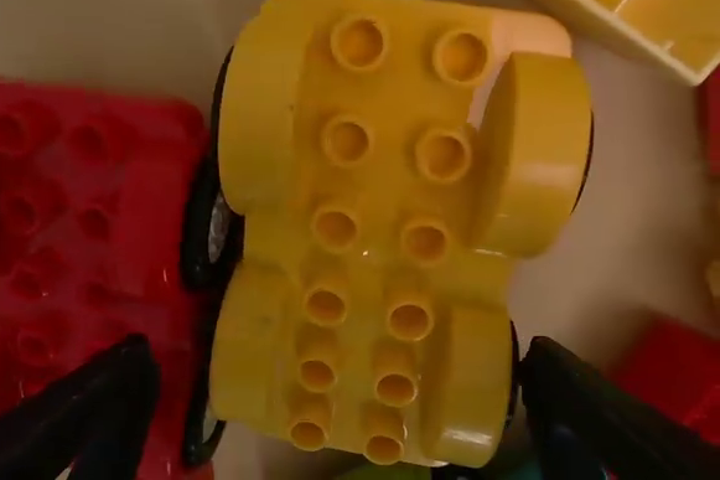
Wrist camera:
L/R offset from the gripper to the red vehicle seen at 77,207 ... Left: 48mm
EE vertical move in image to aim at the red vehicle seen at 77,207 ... Up
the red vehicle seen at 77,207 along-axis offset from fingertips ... 8mm
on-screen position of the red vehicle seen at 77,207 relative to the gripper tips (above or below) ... Above
